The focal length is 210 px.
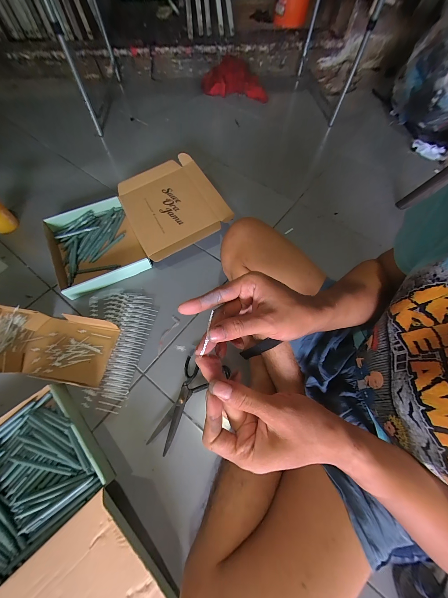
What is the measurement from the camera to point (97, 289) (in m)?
0.655

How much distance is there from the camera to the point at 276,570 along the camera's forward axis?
0.891 feet

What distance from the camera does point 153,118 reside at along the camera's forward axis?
3.322 feet

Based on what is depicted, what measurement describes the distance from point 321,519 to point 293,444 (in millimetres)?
256

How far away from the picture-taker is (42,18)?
990mm

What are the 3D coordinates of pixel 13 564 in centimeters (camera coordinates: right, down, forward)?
(-37.3, 47.1, 37.9)

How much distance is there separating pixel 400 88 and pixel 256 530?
1668 millimetres

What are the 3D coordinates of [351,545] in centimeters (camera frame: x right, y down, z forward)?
(17.9, 34.5, 30.1)

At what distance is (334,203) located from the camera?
0.849 m

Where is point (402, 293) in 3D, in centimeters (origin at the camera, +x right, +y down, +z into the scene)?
(22.6, -0.8, 27.0)

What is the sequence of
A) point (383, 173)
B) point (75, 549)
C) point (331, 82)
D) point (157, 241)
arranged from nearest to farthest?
point (75, 549)
point (157, 241)
point (383, 173)
point (331, 82)

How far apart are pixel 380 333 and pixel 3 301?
93.4cm

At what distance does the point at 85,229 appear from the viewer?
0.707 meters

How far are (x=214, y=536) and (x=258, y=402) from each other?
11.11 inches

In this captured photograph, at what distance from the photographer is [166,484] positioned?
463 millimetres

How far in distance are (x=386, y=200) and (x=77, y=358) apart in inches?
45.82

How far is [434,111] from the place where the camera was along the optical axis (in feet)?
2.854

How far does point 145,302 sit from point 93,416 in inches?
12.09

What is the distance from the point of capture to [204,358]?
0.212m

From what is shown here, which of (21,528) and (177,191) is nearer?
(21,528)

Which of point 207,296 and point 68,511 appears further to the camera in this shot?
point 68,511

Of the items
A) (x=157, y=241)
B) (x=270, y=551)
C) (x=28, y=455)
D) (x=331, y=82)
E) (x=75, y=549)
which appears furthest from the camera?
(x=331, y=82)

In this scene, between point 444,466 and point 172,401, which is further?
point 172,401
